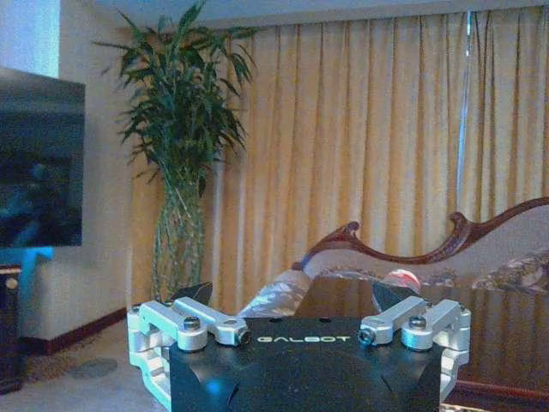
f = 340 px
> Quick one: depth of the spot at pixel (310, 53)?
248 centimetres
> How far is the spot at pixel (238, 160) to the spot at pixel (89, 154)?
104 centimetres
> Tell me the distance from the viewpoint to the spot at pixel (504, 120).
224 centimetres
